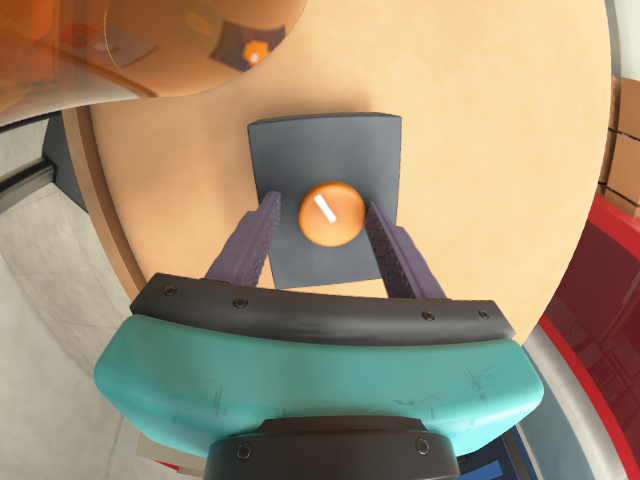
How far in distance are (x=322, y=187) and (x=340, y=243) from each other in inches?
2.06

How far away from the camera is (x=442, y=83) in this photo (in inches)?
9.37

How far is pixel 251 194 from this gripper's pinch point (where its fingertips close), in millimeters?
124

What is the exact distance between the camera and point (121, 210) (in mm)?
281

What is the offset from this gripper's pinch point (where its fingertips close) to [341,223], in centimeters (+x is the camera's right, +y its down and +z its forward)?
(1.4, 1.1, 0.2)

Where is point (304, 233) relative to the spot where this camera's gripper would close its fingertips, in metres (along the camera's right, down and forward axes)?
(-0.016, 0.019, 0.005)

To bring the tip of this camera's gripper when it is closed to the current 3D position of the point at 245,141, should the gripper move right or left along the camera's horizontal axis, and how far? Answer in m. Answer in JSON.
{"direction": "left", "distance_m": 0.086}

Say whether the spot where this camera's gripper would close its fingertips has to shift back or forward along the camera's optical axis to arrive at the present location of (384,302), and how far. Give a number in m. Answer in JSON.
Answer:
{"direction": "back", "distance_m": 0.128}

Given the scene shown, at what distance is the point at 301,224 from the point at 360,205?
0.050 meters

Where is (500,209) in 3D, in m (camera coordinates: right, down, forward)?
(0.285, -0.048, 0.333)

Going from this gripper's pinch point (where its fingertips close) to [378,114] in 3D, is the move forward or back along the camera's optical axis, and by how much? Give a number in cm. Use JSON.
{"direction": "back", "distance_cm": 2.0}

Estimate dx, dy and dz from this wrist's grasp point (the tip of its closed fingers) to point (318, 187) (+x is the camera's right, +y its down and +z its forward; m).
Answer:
(-0.005, -0.016, -0.012)

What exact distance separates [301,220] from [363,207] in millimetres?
51

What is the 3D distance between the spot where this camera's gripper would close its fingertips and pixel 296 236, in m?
0.036

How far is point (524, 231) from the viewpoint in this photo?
360 mm

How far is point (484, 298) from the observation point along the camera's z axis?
436 millimetres

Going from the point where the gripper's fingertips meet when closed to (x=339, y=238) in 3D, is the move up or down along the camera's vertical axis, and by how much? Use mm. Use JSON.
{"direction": "down", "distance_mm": 23}

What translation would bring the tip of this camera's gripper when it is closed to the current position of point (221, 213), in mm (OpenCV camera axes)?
(-126, -9, 94)

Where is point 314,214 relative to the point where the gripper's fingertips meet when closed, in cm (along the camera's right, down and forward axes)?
(-0.8, 0.4, -0.4)

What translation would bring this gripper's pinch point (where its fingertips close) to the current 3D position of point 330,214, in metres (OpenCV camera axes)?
(0.005, 0.004, -0.008)
